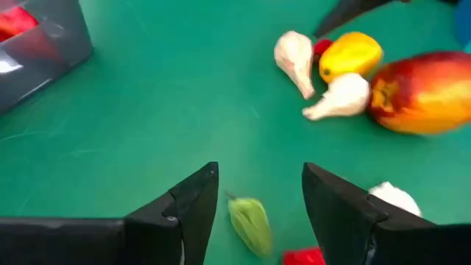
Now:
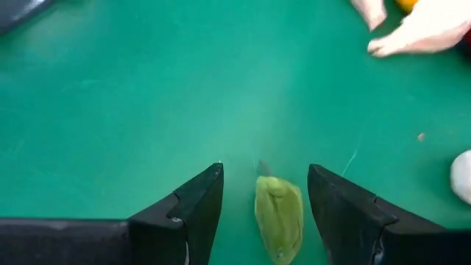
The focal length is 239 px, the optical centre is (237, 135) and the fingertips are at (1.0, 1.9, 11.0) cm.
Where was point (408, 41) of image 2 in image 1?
[329, 110]
